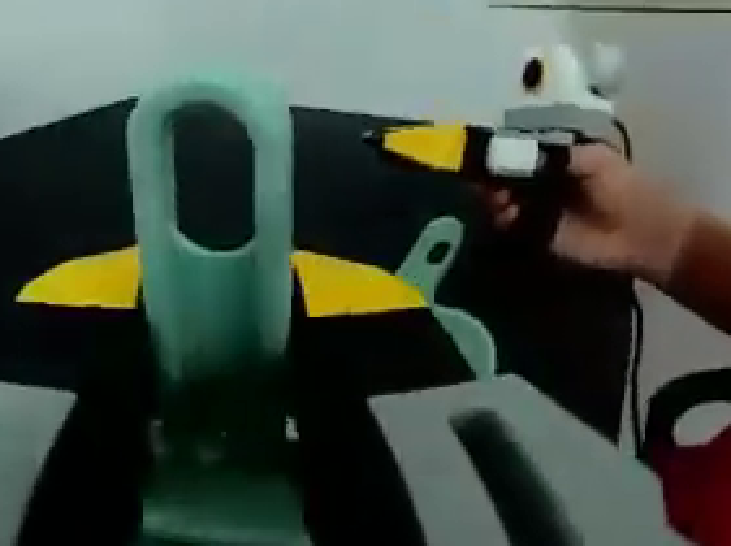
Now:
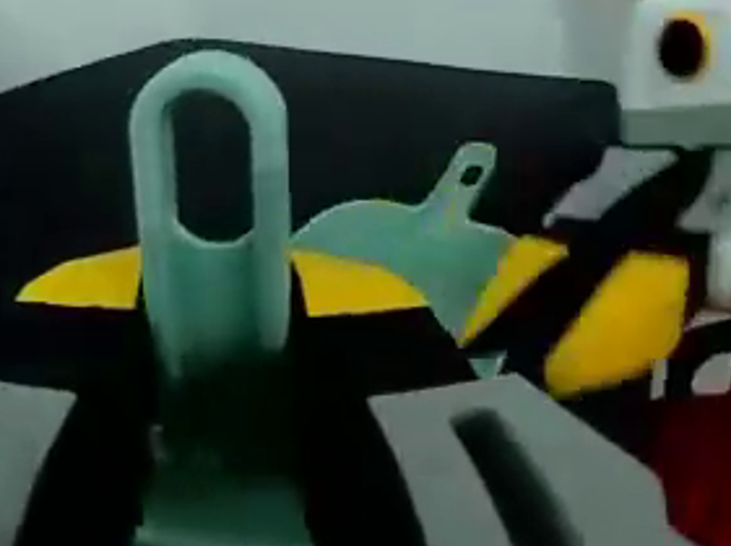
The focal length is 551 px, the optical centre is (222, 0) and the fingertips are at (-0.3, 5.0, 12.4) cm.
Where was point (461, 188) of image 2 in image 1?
[428, 266]
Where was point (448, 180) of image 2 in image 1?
[416, 257]
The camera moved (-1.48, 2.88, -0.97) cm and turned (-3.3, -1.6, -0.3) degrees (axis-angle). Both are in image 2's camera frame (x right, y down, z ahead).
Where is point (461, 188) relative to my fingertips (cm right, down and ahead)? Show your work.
Match in image 1: (428, 266)
Lens distortion: too large to triangulate
Depth ≈ 31.6 cm
Right of the camera ≈ 15.4 cm
Down from the camera ≈ 12.1 cm
Offset = (right, down, depth) - fingertips = (15.4, 12.1, 31.6) - (-0.3, 5.0, 12.4) = (15.7, 7.1, 19.2) cm
Between the fingers? no
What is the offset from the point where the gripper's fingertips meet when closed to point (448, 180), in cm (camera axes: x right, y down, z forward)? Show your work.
Match in image 1: (416, 257)
Lens distortion: too large to triangulate
Depth ≈ 33.0 cm
Right of the camera ≈ 15.0 cm
Down from the camera ≈ 12.0 cm
Offset = (right, down, depth) - fingertips = (15.0, 12.0, 33.0) - (-0.3, 5.0, 12.4) = (15.3, 7.0, 20.6) cm
Between the fingers? no
